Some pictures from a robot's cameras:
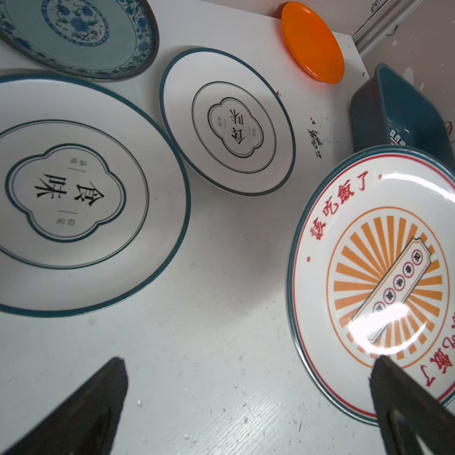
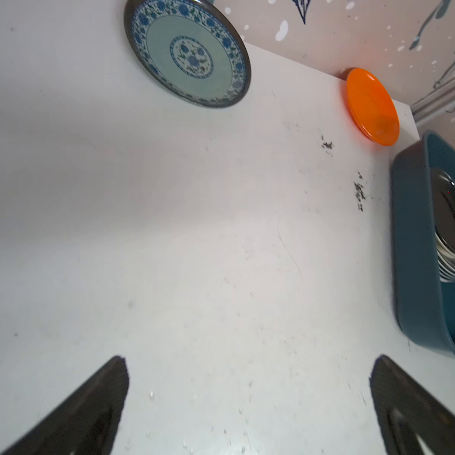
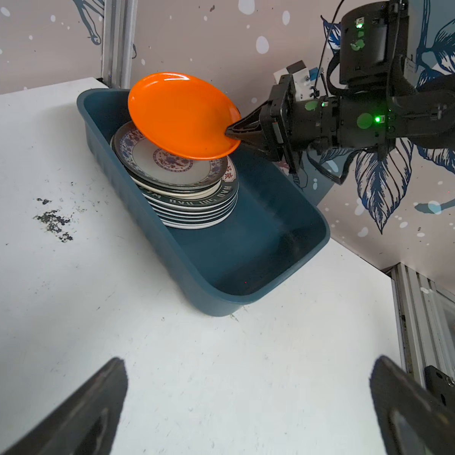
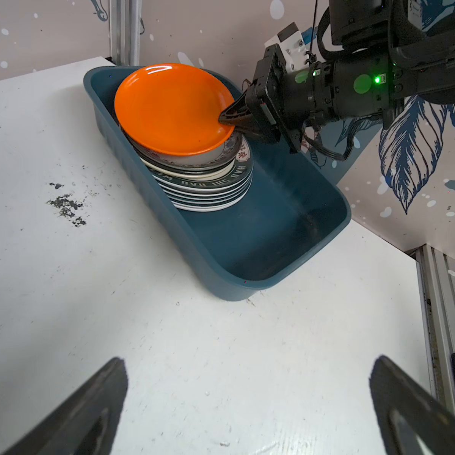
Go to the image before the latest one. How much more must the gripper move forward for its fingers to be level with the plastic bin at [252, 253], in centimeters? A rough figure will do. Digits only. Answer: 27
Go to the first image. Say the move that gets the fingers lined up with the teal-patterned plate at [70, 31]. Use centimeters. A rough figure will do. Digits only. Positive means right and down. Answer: -17, -13
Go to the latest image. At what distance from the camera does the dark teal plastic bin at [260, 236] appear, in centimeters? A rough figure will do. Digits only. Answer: 37
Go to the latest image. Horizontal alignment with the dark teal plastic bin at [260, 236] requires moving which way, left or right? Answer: right
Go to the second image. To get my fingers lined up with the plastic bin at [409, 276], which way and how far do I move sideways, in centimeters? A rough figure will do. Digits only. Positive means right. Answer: 24
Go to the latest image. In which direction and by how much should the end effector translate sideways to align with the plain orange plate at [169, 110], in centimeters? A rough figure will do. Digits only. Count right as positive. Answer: -10
